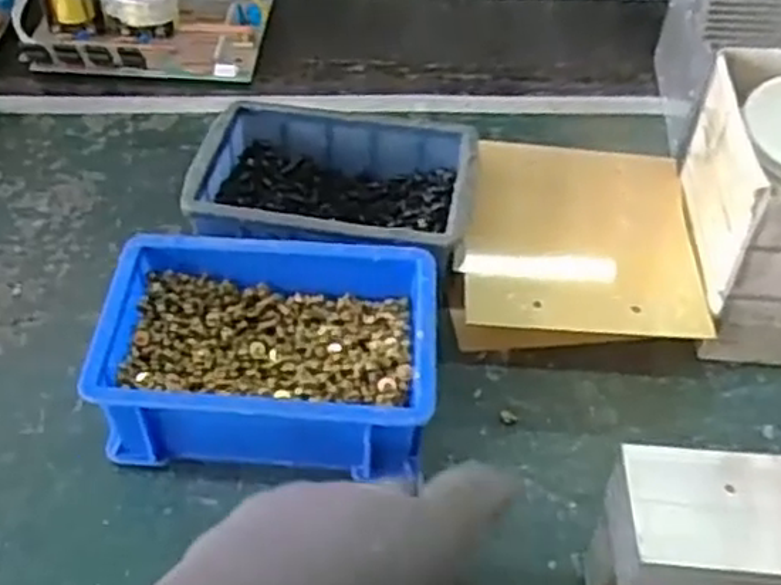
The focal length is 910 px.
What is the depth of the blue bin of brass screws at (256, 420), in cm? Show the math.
Endpoints: (86, 350), (436, 371)
True span ≈ 16.2 cm
Apparent span = √((436 − 86)² + (371 − 350)²) = 351 px
Distance = focal length × true span ÷ apparent span = 910 × 16.2 ÷ 351 = 42.0 cm
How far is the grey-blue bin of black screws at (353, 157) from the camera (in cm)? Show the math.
Endpoints: (192, 158), (470, 210)
True span ≈ 15.2 cm
Apparent span = √((470 − 192)² + (210 − 158)²) = 283 px
Distance = focal length × true span ÷ apparent span = 910 × 15.2 ÷ 283 = 48.9 cm
